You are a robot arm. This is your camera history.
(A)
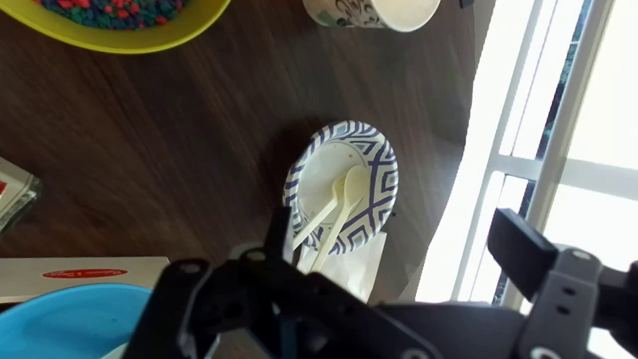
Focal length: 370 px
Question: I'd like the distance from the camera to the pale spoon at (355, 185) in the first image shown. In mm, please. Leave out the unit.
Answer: 440

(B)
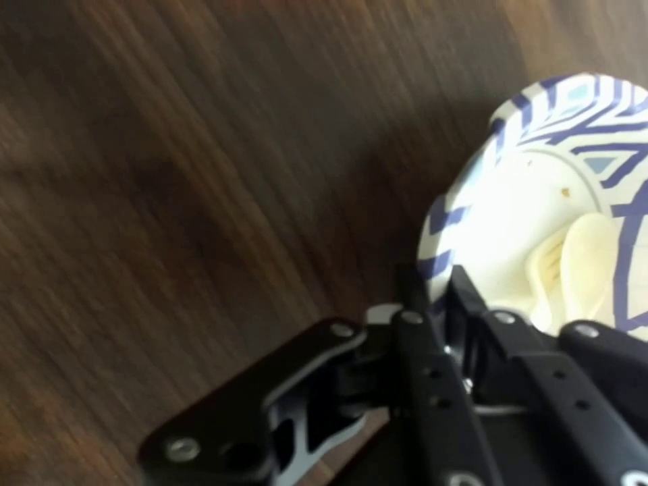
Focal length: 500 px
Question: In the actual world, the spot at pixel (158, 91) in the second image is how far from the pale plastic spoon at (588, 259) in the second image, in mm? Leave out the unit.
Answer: 181

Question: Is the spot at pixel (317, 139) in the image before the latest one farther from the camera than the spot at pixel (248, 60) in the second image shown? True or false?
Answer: true

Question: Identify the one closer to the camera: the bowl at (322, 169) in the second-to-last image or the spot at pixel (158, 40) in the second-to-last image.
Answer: spot at pixel (158, 40) in the second-to-last image

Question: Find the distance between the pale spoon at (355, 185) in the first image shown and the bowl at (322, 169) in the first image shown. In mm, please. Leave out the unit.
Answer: 47

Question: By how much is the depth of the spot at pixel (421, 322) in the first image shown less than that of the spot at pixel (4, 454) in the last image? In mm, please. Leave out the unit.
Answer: 73

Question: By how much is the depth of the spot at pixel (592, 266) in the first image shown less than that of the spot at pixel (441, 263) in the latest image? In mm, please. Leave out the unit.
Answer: 39

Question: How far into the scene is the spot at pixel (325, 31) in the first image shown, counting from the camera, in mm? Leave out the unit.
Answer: 385

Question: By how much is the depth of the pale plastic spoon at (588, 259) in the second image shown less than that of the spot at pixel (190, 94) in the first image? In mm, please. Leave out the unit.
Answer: 118

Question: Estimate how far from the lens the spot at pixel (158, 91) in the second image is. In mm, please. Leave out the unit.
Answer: 160

